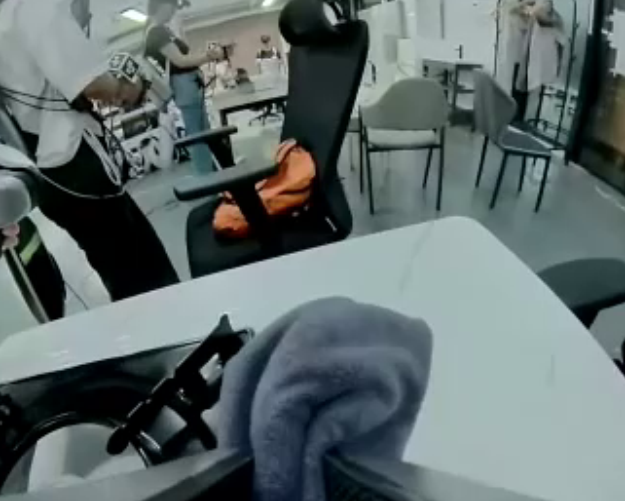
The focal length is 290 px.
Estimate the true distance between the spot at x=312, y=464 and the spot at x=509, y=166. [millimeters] around 2940 millimeters
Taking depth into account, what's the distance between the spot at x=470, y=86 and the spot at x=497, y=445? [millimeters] around 4147 millimeters
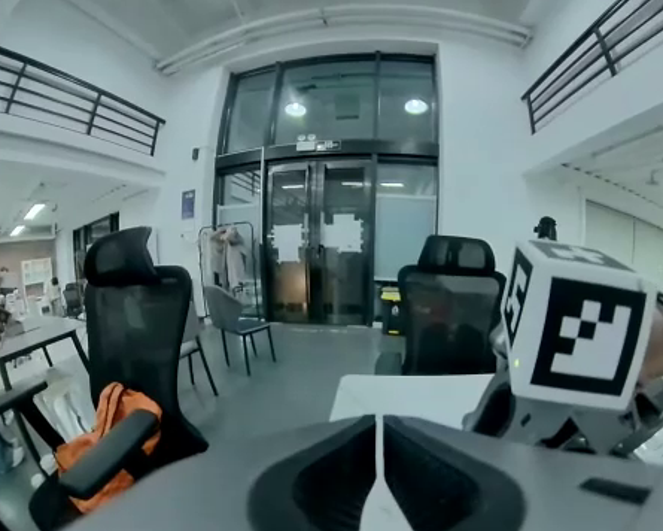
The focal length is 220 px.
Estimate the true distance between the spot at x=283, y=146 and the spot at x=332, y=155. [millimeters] around 757 millimeters
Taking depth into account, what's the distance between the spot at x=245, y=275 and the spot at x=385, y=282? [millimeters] around 2098 millimeters
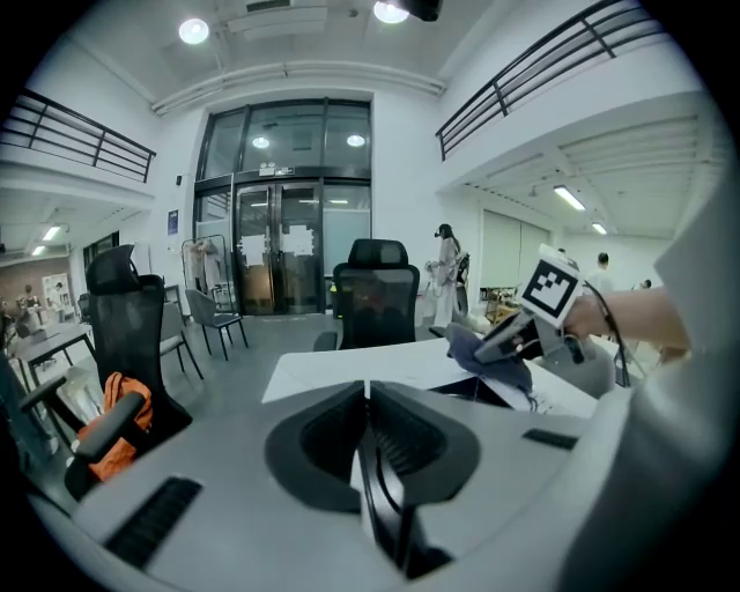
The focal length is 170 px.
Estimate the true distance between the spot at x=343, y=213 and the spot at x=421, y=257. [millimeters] around 1607 millimeters
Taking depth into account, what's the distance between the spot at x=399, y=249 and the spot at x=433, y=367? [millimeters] around 741 millimeters
